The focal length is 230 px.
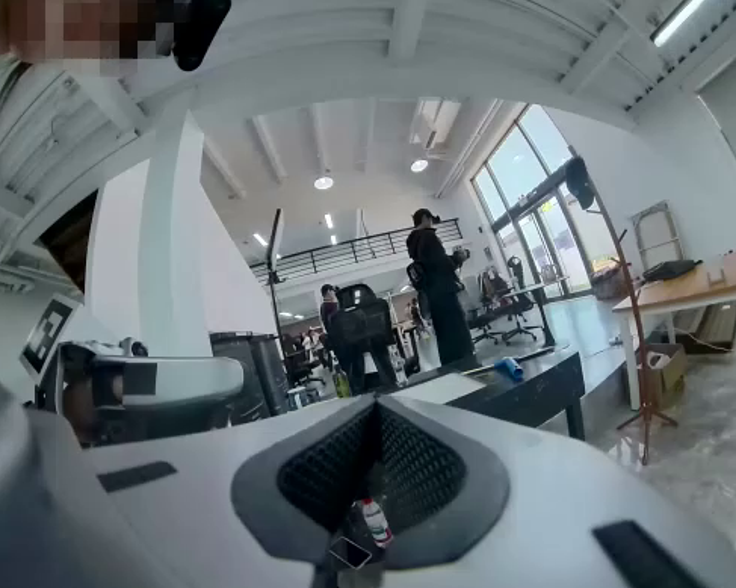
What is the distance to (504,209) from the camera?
5401mm

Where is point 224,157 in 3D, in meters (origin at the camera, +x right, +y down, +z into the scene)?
(-4.033, -3.768, 5.231)

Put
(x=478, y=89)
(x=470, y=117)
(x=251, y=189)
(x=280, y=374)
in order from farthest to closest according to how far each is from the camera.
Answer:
(x=251, y=189)
(x=470, y=117)
(x=280, y=374)
(x=478, y=89)

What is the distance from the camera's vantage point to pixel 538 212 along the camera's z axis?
4407mm

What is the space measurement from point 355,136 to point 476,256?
517.0 centimetres

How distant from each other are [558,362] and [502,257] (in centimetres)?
644.0

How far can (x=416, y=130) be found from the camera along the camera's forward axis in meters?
4.990

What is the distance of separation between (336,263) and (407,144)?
4.272 m

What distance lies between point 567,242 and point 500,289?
213.3 cm

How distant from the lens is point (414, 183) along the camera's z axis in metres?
7.572

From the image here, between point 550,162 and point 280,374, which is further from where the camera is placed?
point 550,162

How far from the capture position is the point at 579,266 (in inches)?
146.31

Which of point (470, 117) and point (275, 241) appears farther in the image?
point (470, 117)

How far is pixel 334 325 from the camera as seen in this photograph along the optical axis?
179.3 centimetres

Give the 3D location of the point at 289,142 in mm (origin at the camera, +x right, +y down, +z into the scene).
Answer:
(-2242, -4245, 5571)

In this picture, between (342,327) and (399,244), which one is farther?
(399,244)

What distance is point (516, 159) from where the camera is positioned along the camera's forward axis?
14.555 ft

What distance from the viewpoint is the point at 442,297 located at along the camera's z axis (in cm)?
193.9

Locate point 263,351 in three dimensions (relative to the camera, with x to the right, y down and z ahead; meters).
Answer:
(-1.037, 0.572, 2.136)

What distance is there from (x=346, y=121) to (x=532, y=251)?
5.926 meters

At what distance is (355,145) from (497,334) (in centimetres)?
635.5

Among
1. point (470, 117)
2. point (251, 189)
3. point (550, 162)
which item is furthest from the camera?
point (251, 189)

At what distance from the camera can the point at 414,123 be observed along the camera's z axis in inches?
188.34
